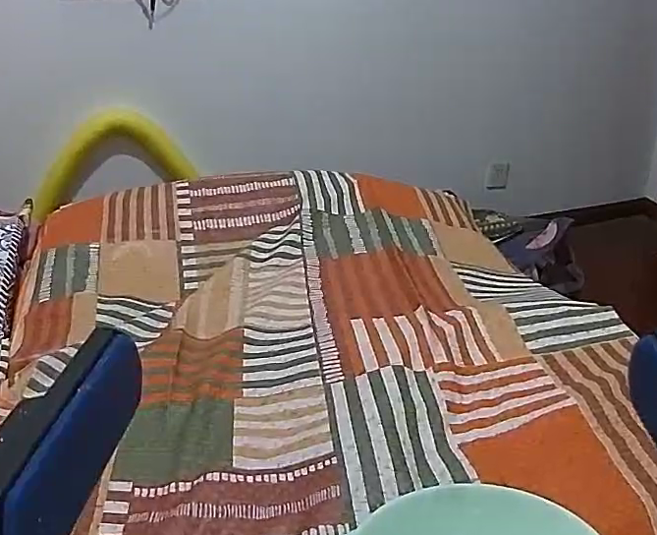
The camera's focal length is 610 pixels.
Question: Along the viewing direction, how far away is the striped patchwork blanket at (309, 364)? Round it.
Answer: approx. 0.6 metres

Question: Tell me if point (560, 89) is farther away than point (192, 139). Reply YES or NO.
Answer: YES

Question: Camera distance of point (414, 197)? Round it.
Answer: approx. 1.0 metres

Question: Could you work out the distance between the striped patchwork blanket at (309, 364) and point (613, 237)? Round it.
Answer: approx. 2.0 metres

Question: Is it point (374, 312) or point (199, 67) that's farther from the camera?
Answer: point (199, 67)

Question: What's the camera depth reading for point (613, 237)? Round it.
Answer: approx. 2.2 metres

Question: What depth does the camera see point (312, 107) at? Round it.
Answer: approx. 1.7 metres

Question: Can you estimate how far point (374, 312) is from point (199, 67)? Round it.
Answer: approx. 1.1 metres

